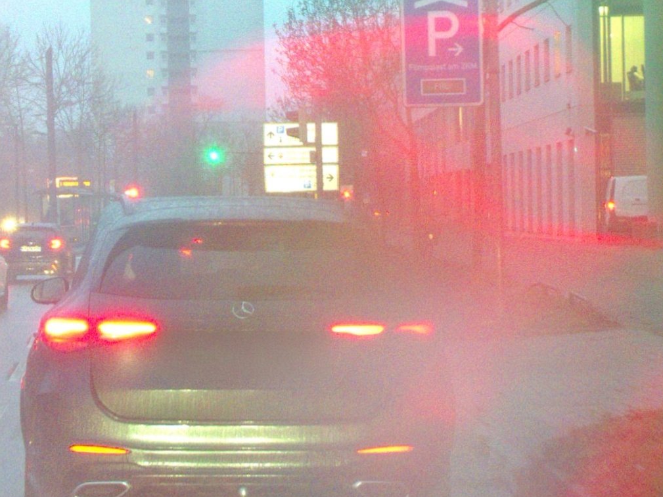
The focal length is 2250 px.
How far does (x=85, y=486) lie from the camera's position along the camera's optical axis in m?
8.74

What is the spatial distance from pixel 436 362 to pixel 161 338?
43.3 inches

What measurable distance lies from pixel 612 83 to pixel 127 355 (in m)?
59.3

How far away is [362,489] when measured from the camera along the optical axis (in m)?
8.78

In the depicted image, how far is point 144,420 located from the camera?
872 cm

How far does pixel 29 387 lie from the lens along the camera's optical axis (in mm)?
8705

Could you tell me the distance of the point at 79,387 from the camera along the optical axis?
8.73m

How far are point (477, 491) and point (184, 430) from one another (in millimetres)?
1166

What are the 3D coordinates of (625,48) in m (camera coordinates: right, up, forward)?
(8.68, 5.86, 66.64)

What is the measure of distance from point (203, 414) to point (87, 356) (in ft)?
1.66

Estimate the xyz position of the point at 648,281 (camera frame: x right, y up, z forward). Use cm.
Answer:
(127, -13, 905)

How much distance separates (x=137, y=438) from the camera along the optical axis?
8.77 m

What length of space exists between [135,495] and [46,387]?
21.3 inches

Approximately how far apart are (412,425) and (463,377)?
0.28m

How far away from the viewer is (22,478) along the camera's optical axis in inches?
342

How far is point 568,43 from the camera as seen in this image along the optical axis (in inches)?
2960

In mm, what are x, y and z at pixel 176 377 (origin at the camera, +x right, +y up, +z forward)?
(-605, -499, 8772)

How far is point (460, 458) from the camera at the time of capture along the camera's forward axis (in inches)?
347
